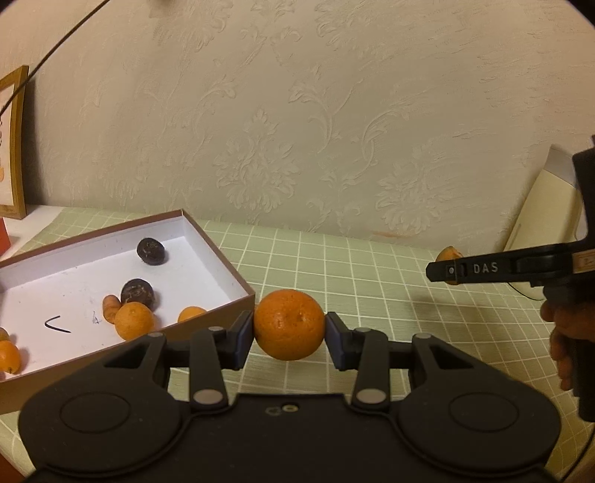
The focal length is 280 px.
Input: What's the distance from my viewpoint to pixel (225, 350)?
Output: approximately 100 mm
Input: So how far away from us is pixel (276, 37) in this picture?
Output: approximately 315 mm
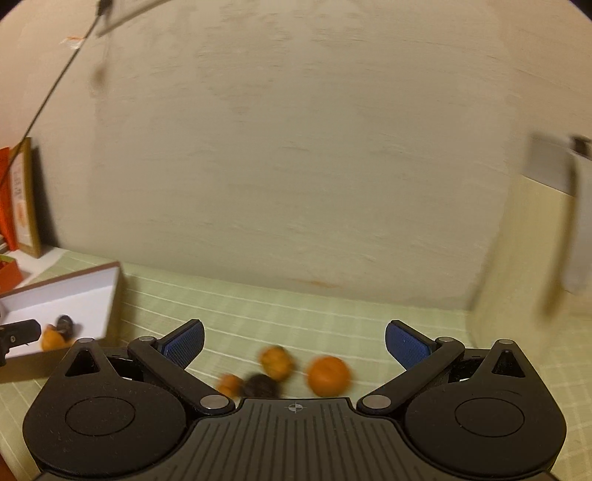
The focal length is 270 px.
Input: What's the distance from my viewpoint to pixel (214, 34)?
Output: approximately 287 mm
Input: So how far away from us is pixel (225, 326) in this picture?
Output: approximately 351 mm
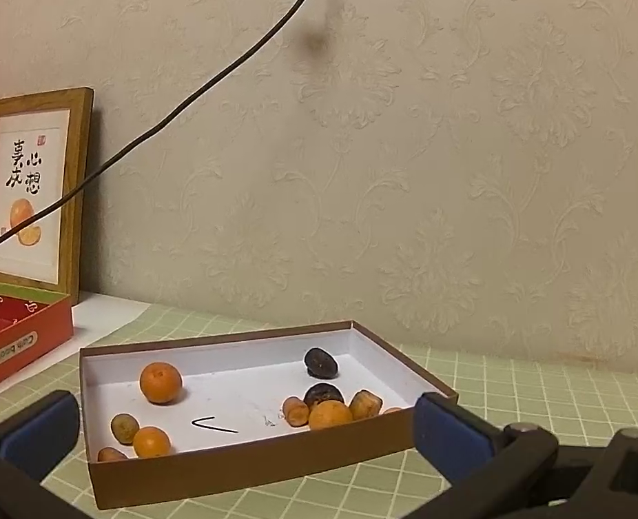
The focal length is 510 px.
Input: What's the distance from my viewpoint to pixel (176, 411)?
Output: approximately 483 mm
Input: So how far away from us is pixel (630, 120) in this picture?
Output: approximately 575 mm
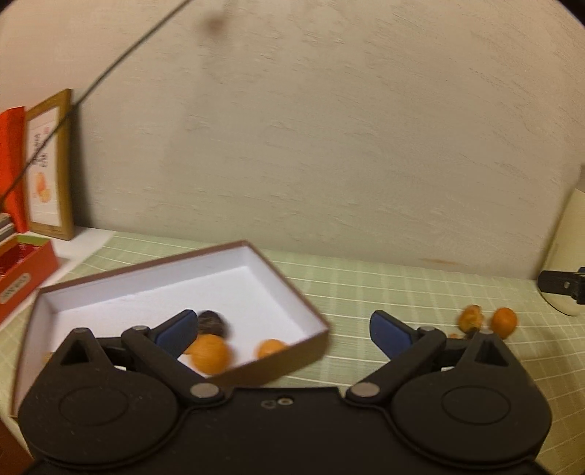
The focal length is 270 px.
Input: What's the distance from my viewpoint to pixel (478, 100)?
Output: approximately 310 mm
Input: So how far away from us is pixel (444, 56) in this picture?
Output: approximately 292 mm
